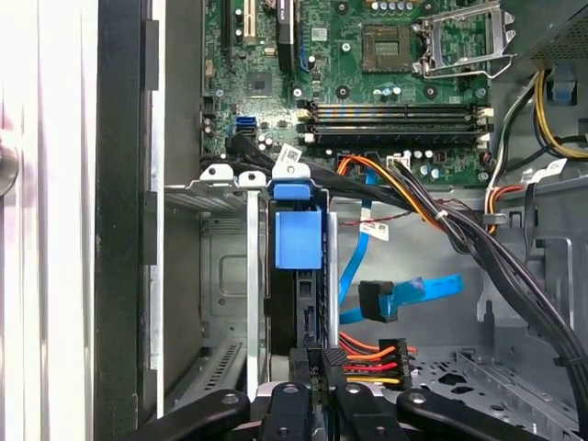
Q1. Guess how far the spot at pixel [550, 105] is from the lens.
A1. 31.8 cm

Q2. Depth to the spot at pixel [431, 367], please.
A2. 29.5 cm

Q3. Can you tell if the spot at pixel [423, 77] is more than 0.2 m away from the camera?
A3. Yes

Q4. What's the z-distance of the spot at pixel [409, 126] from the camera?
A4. 30.5 cm

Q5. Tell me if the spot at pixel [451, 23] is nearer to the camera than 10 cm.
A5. No

